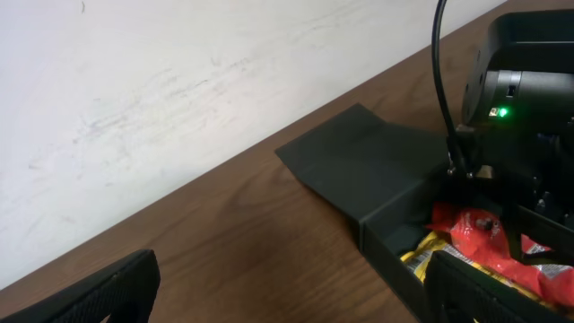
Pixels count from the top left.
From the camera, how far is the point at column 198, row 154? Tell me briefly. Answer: From the viewpoint of this photo, the point at column 198, row 154 is 0.542 m away.
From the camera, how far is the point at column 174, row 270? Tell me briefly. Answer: From the viewpoint of this photo, the point at column 174, row 270 is 0.428 m away.
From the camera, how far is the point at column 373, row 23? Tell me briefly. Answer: From the viewpoint of this photo, the point at column 373, row 23 is 0.578 m away.
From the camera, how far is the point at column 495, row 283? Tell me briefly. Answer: From the viewpoint of this photo, the point at column 495, row 283 is 0.069 m away.
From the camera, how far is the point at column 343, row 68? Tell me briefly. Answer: From the viewpoint of this photo, the point at column 343, row 68 is 0.603 m away.
